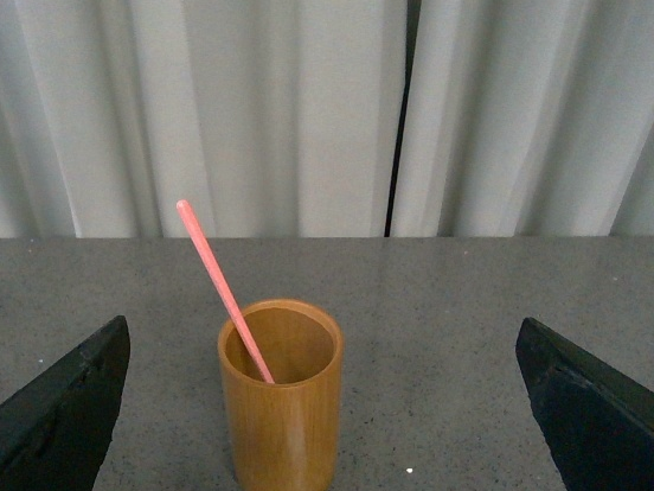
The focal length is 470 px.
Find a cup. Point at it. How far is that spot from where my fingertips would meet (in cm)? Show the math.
Where the fingertips would meet: pixel (312, 330), depth ≈ 10.0 cm
Cup: pixel (281, 422), depth ≈ 29.0 cm
Ahead = object depth - fingertip depth = 29.0 - 10.0 = 19.0 cm
Right of the fingertips ≈ -0.4 cm
Down from the fingertips ≈ 10.0 cm
Total distance = √(ahead² + right² + down²) = √(19.0² + (-0.4)² + 10.0²) = 21.5 cm
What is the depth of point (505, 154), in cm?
60.7
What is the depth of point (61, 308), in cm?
54.3
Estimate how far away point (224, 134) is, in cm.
59.5
